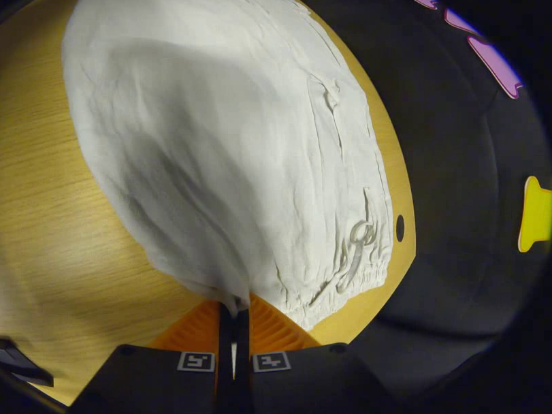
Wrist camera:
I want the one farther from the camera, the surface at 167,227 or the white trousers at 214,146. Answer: The white trousers at 214,146.
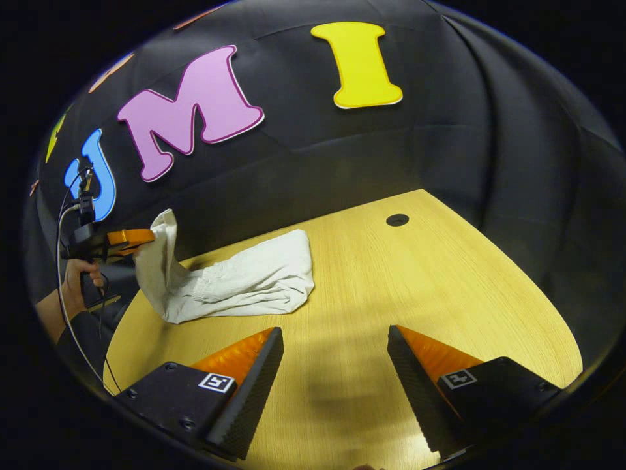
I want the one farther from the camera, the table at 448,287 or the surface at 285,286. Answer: The surface at 285,286.
